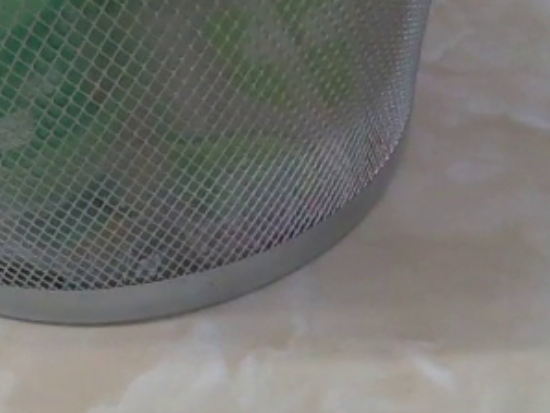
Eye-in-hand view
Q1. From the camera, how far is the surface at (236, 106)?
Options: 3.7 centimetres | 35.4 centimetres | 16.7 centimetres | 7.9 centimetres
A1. 16.7 centimetres

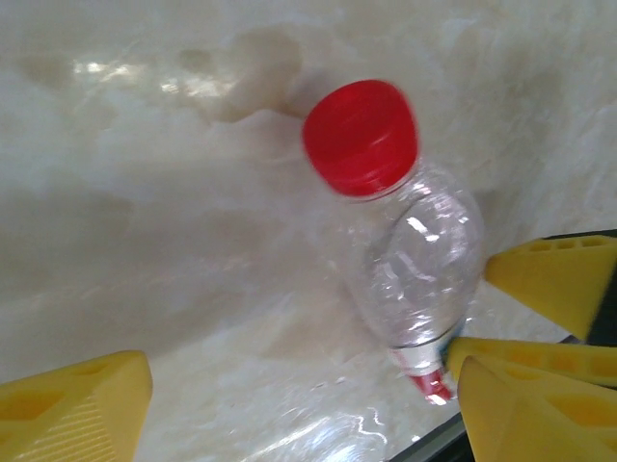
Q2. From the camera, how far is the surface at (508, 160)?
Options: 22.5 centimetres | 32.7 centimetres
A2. 22.5 centimetres

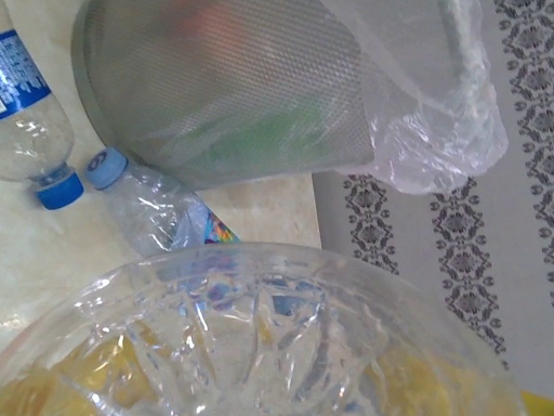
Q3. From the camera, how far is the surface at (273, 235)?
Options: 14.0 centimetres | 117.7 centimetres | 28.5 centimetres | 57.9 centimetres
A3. 57.9 centimetres

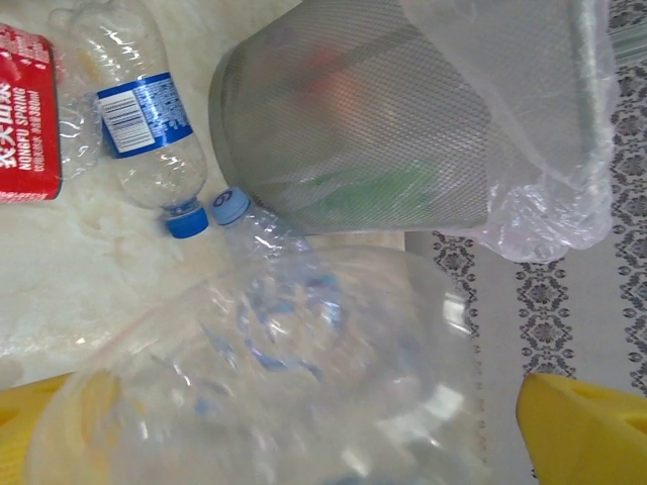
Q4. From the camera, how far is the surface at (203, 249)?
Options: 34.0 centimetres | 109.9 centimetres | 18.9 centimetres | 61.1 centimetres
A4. 34.0 centimetres

